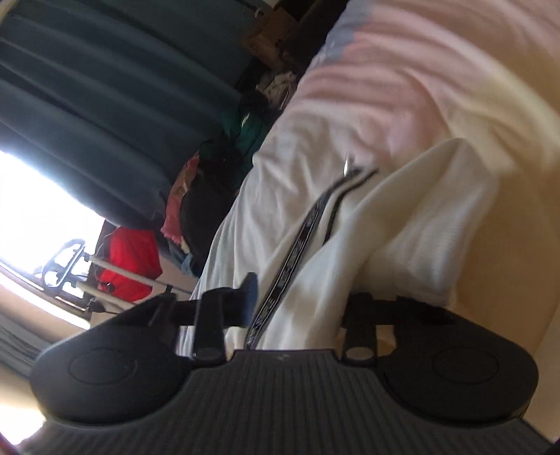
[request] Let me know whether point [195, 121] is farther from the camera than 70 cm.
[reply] yep
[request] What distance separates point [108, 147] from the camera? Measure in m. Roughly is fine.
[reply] 1.05 m
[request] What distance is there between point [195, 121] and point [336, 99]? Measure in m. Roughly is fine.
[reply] 1.13 m
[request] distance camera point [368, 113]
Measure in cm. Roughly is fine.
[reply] 26 cm
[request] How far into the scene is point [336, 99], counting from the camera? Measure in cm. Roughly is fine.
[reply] 32 cm
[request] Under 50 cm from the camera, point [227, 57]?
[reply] nope
